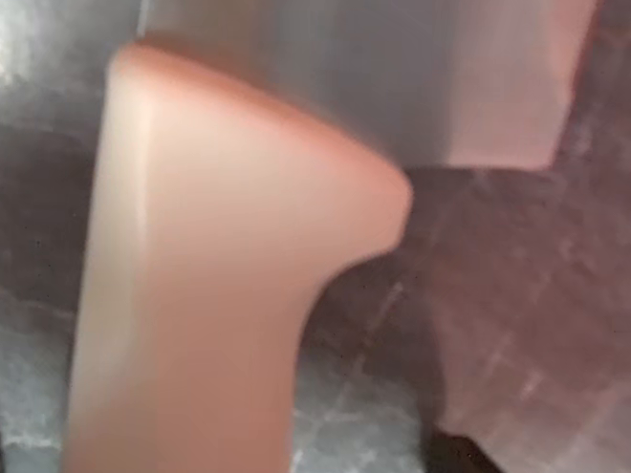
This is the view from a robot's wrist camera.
Please identify which of the surface at column 0, row 216 and the surface at column 492, row 430 is nearest the camera.
Pretty sure it's the surface at column 0, row 216.
Please identify which of the surface at column 57, row 158 and the surface at column 591, row 319 is nearest the camera.
Pretty sure it's the surface at column 57, row 158.
Please identify which of the surface at column 80, row 36 and the surface at column 578, row 335 is nearest the camera.
Pretty sure it's the surface at column 80, row 36.
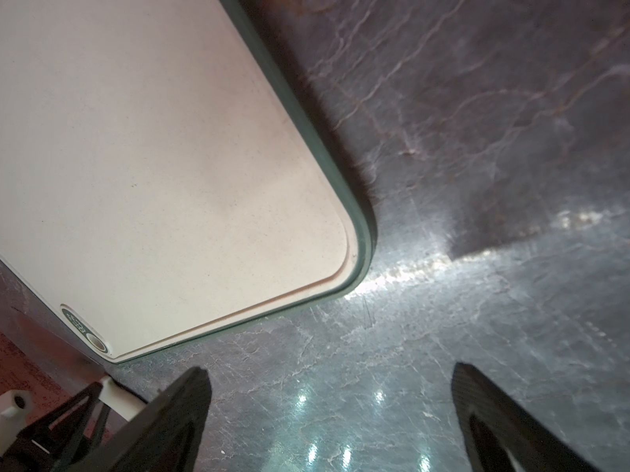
Please identify which of the surface at column 264, row 361 and the surface at column 421, row 47 is nearest the camera.
Pretty sure it's the surface at column 421, row 47.
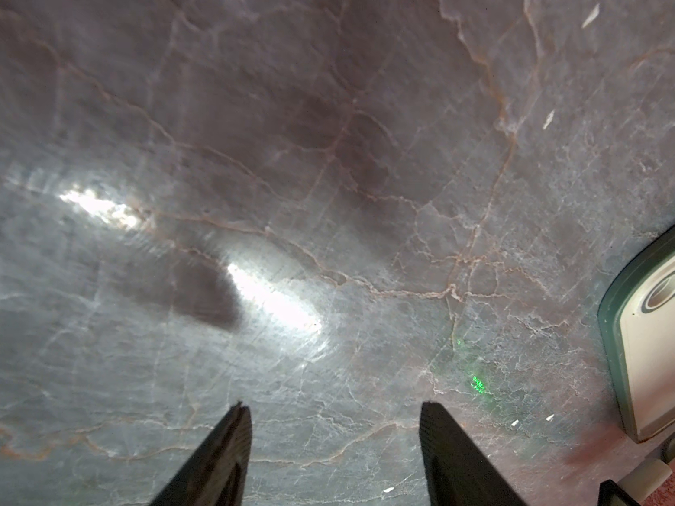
Please identify which of the surface at column 518, row 19 and the surface at column 206, row 497 is nearest the camera.
Pretty sure it's the surface at column 206, row 497.
